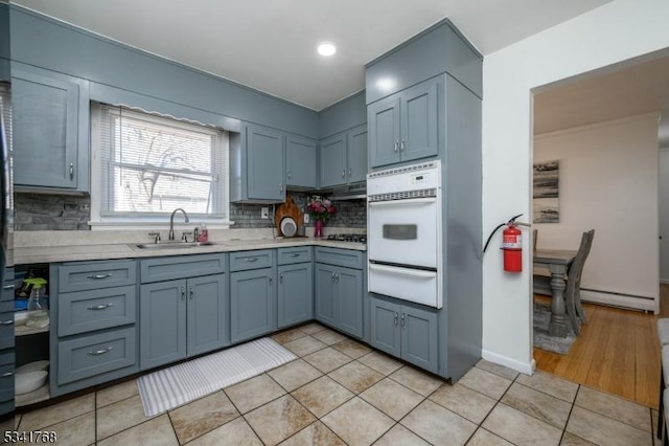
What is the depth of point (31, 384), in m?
1.715
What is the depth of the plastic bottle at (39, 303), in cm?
177.9
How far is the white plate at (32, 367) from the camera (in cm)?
183.1
